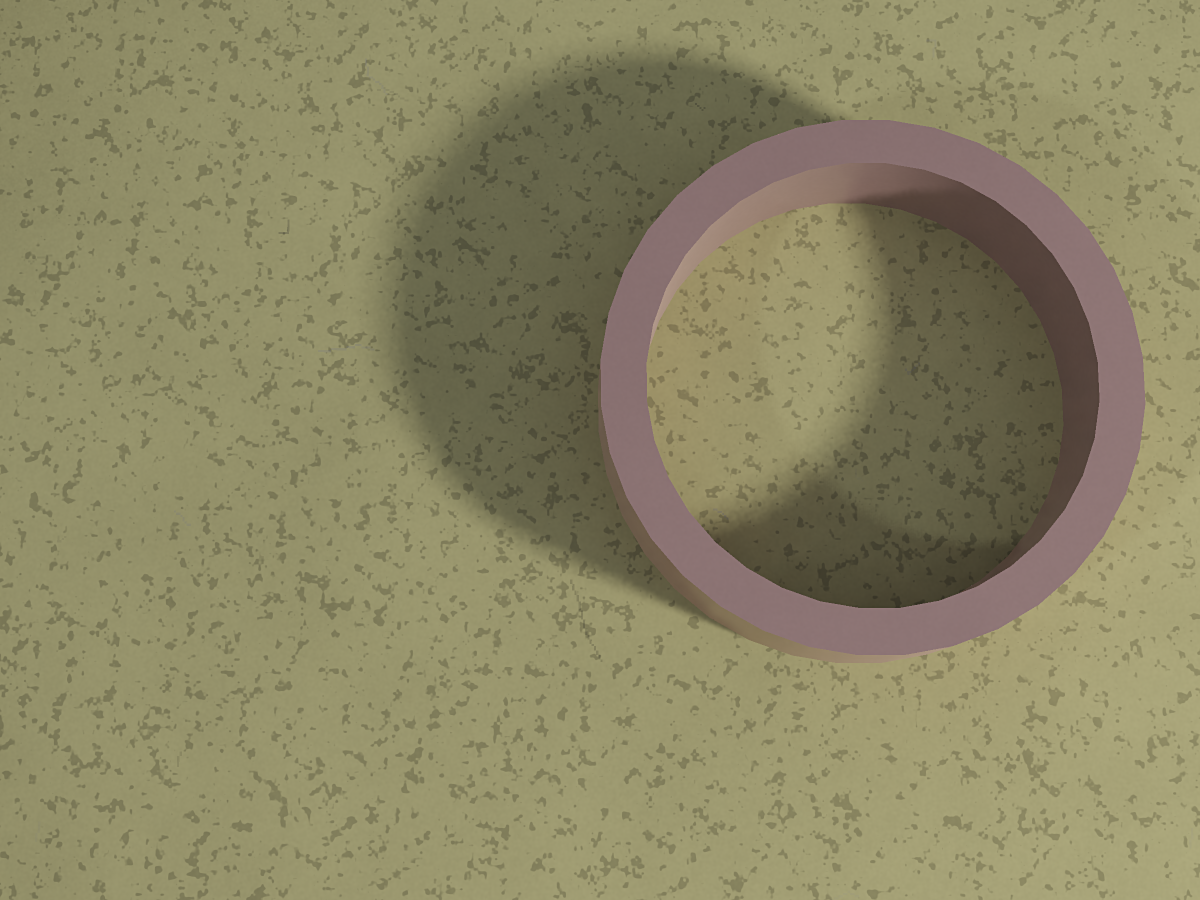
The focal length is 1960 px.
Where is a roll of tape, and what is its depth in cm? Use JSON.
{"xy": [1000, 230], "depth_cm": 34.2}
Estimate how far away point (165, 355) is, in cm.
35.0
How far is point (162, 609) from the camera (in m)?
0.343
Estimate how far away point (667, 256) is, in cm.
33.0
